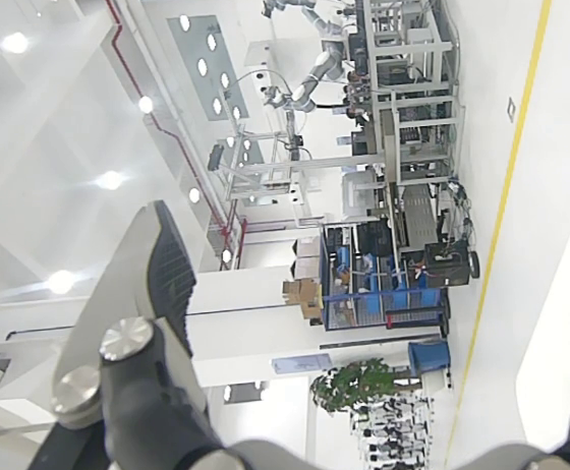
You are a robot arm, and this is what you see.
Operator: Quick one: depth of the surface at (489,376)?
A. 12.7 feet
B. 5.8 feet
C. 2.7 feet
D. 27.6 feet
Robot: A. 12.7 feet
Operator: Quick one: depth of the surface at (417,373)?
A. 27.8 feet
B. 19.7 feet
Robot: B. 19.7 feet
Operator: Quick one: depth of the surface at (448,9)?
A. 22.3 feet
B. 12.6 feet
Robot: B. 12.6 feet
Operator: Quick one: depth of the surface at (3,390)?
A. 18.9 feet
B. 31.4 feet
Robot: A. 18.9 feet
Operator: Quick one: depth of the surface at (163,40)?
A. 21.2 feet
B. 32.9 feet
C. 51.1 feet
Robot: A. 21.2 feet
